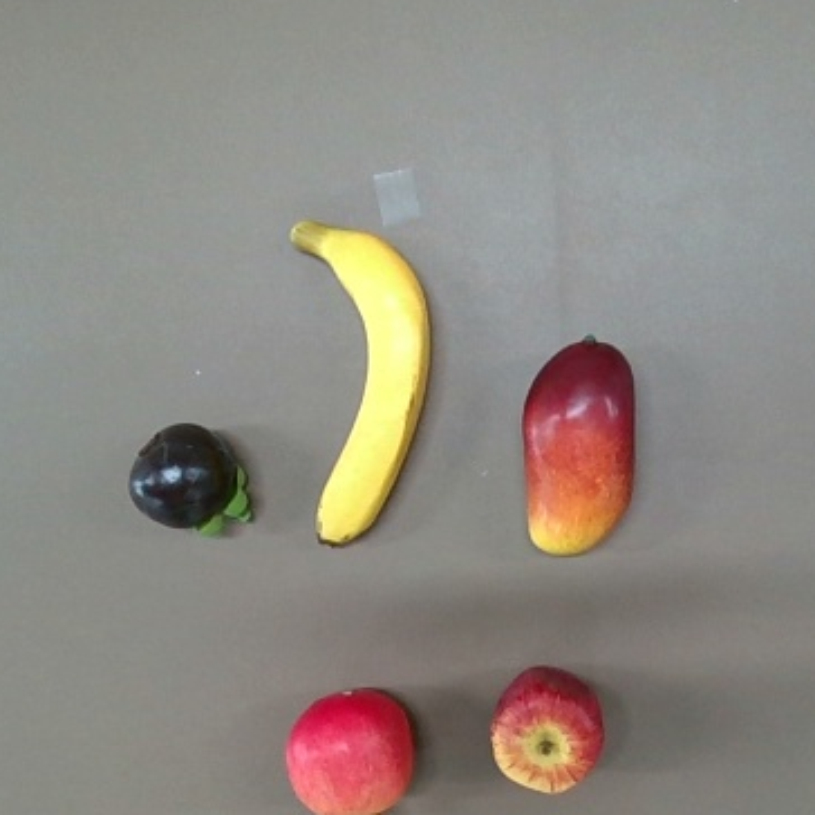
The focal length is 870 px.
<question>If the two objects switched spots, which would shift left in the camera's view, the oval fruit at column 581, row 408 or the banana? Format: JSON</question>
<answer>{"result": "the oval fruit"}</answer>
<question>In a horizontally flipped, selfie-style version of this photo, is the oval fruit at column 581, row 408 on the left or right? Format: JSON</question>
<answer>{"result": "left"}</answer>
